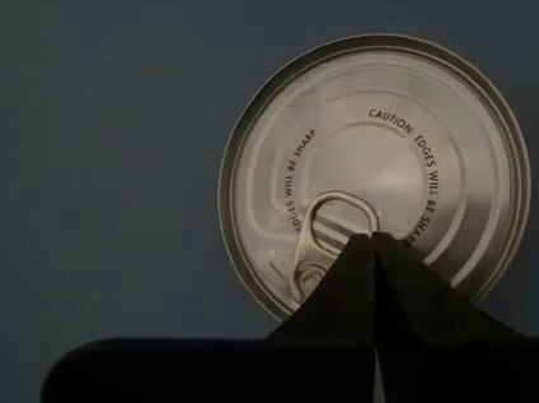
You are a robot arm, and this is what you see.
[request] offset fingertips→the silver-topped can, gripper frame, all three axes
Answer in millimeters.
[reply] Travel 2 mm to the right, 24 mm up and 10 mm forward.
